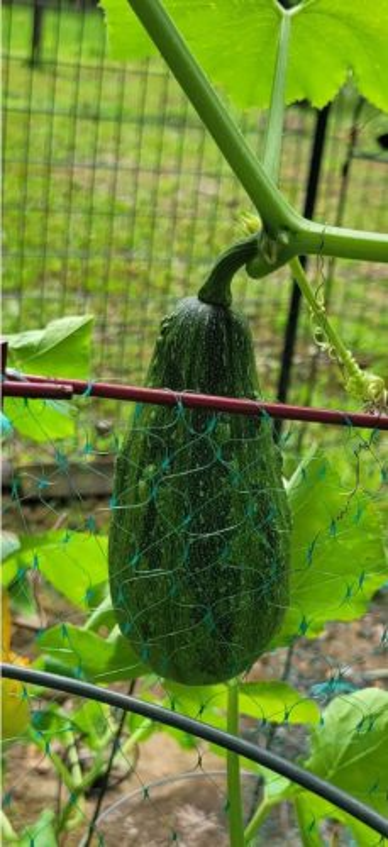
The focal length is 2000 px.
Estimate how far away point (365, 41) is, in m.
1.383
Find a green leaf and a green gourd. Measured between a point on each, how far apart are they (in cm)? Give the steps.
Green leaf: at (90, 654), depth ≈ 141.1 cm
Green gourd: at (200, 503), depth ≈ 116.7 cm
Offset in the image plane ≈ 13.9 cm
Depth offset = 141.1 − 116.7 = 24.4 cm
Distance = √(offset in the image plane² + depth offset²) = √(13.9² + 24.4²) = 28.1 cm
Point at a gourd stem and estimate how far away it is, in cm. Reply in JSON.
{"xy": [277, 104], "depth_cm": 123.9}
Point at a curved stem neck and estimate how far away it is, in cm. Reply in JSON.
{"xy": [227, 271], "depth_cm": 114.6}
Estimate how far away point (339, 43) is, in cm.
138.9
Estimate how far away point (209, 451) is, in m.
1.166
